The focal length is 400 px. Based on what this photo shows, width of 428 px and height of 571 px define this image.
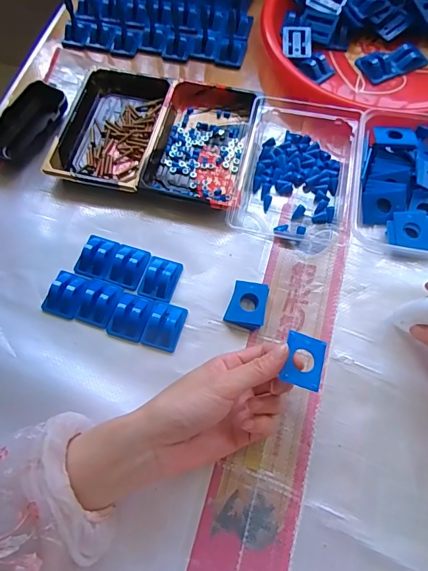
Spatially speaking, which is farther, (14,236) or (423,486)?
(14,236)

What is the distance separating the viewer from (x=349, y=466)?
0.335 metres

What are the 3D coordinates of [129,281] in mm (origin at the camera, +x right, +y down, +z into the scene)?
(-85, -4, 405)

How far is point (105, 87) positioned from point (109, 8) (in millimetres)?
142

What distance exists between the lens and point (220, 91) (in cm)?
47.3

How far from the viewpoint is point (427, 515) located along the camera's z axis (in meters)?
0.320

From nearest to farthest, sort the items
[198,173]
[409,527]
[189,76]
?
1. [409,527]
2. [198,173]
3. [189,76]

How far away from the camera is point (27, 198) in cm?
45.1

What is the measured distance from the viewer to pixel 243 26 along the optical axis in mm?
535

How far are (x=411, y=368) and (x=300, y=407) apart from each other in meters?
0.106

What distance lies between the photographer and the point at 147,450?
288mm

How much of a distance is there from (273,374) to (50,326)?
224 mm

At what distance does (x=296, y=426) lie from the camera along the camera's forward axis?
0.349 metres

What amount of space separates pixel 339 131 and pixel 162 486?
41.5cm

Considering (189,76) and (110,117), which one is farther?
(189,76)

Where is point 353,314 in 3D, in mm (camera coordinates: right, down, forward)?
(133, 27, 385)

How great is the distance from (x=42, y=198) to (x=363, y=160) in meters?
0.351

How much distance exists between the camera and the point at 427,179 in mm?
424

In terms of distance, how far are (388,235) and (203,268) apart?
192 millimetres

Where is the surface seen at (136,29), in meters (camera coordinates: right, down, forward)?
(-0.102, -0.338, 0.535)

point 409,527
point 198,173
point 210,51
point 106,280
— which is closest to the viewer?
point 409,527

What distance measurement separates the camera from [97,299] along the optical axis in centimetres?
39.0

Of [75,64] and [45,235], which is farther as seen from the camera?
[75,64]
